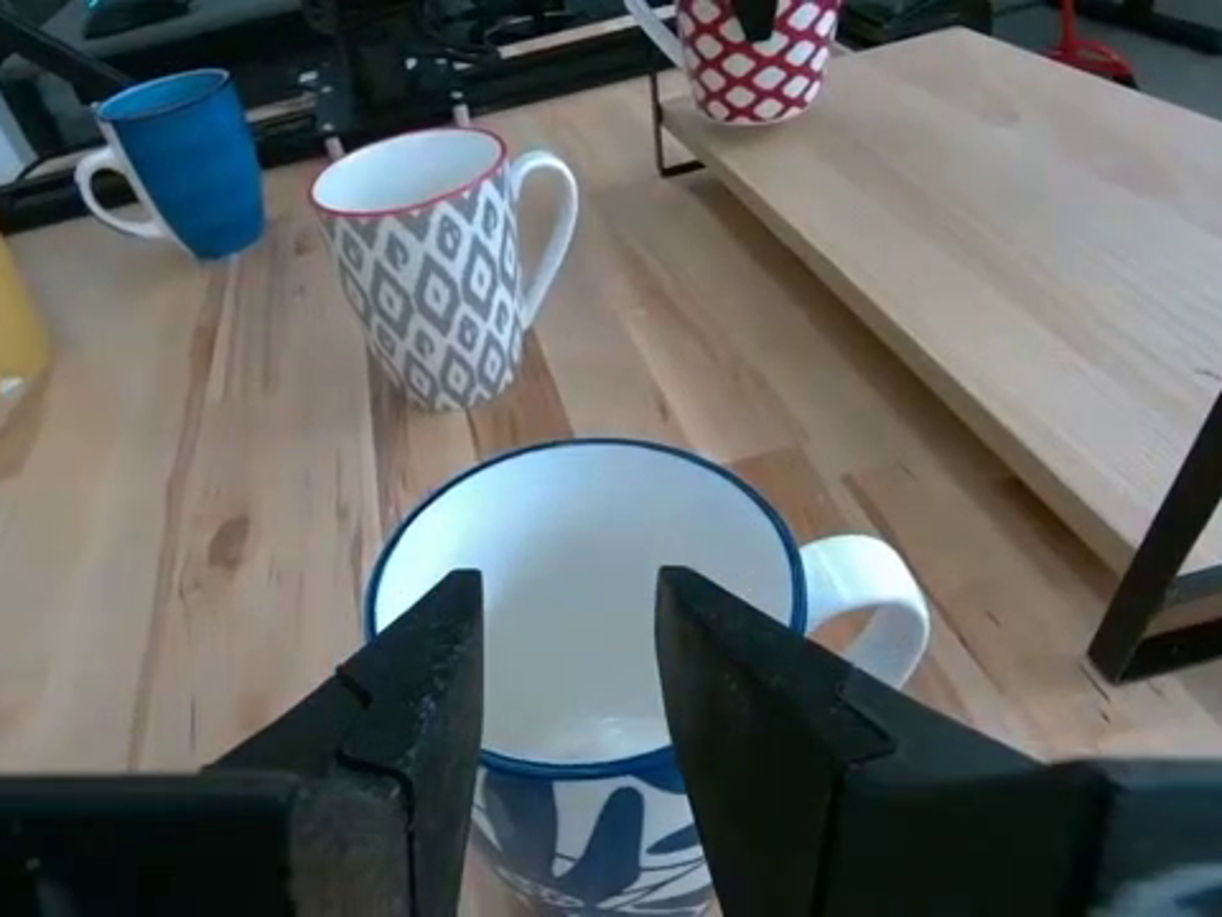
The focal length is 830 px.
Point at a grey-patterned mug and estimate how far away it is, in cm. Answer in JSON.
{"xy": [426, 250], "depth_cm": 32.4}
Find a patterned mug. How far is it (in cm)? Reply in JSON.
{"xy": [579, 513], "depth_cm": 19.2}
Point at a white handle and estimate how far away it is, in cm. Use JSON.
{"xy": [856, 574], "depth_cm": 16.2}
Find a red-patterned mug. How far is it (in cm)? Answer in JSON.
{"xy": [749, 47], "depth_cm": 40.3}
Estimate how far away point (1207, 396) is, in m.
0.248
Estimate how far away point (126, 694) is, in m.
0.296
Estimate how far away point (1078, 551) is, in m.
0.268
